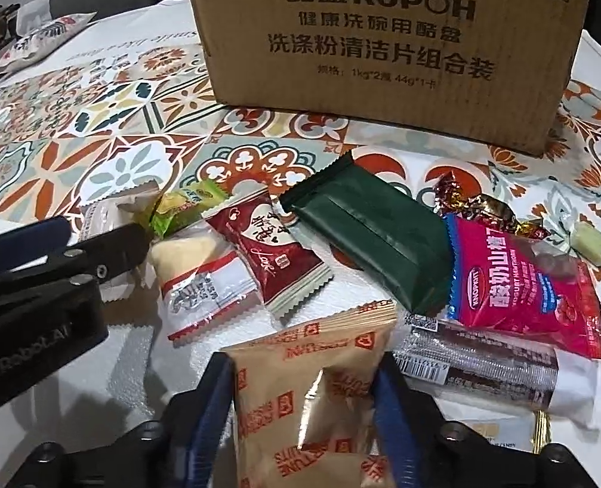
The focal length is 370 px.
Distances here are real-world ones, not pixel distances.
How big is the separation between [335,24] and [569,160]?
179 mm

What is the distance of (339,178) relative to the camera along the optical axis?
0.597 ft

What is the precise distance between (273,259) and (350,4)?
0.14m

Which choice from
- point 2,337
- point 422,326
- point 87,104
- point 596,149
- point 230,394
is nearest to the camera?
point 2,337

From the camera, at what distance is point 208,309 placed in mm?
148

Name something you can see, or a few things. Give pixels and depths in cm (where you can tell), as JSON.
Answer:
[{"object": "cardboard box", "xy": [386, 25], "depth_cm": 17.0}, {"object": "clear-wrapped dark bar", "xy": [493, 370]}, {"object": "pink packet", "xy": [523, 286], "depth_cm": 11.9}, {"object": "red packet", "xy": [271, 251], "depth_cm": 14.9}, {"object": "tan biscuit packet", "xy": [313, 441], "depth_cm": 8.4}, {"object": "patterned bag", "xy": [39, 36], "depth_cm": 50.1}]

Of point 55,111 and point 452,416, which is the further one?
point 55,111

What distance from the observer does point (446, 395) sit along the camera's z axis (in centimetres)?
12.2

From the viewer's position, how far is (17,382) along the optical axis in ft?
0.21

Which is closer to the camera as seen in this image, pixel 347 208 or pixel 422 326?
pixel 422 326

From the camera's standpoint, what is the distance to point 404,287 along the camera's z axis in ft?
0.48

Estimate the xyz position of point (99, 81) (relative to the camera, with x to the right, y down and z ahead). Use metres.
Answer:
(-0.234, -0.193, 0.355)

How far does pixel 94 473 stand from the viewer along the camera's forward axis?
0.06 m

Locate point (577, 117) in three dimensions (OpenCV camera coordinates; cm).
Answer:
(23.5, -11.2, 23.4)

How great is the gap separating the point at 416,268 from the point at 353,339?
61mm

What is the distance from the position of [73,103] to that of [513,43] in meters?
0.41

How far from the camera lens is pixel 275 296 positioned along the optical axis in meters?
0.15

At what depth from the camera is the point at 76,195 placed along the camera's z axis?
0.22 metres
